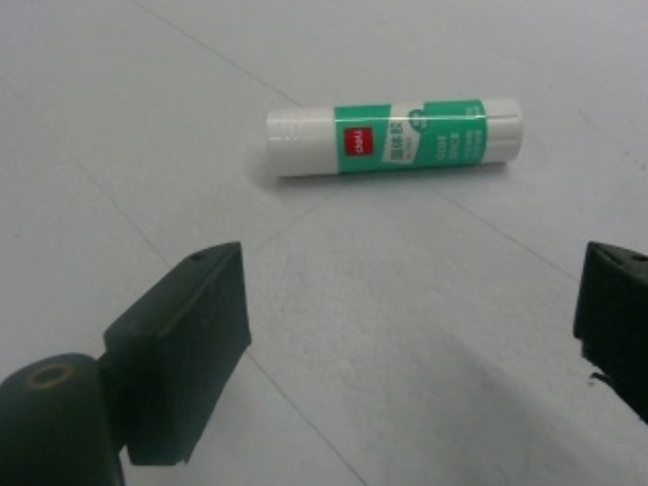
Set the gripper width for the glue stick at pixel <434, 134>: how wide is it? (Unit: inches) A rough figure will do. Just about 1 in.
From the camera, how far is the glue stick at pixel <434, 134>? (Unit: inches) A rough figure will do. That's 6 in.
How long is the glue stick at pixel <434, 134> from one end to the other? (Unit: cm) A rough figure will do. I'd say 9 cm.
